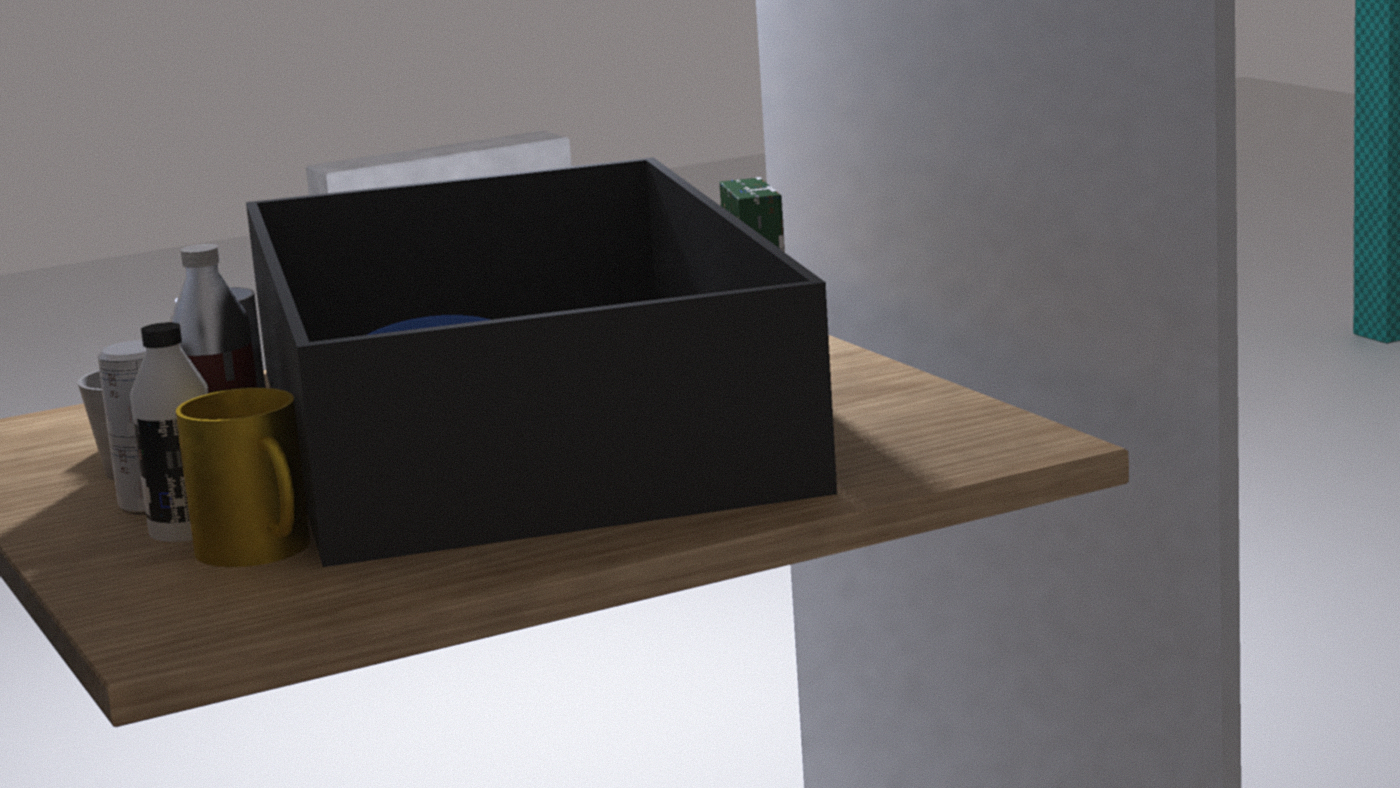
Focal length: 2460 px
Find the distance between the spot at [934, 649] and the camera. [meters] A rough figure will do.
Roughly 2.5 metres

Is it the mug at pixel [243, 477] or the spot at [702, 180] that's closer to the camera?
The mug at pixel [243, 477]

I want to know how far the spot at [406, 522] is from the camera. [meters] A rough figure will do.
Roughly 1.8 metres

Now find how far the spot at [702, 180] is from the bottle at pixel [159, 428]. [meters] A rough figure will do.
Roughly 5.2 metres

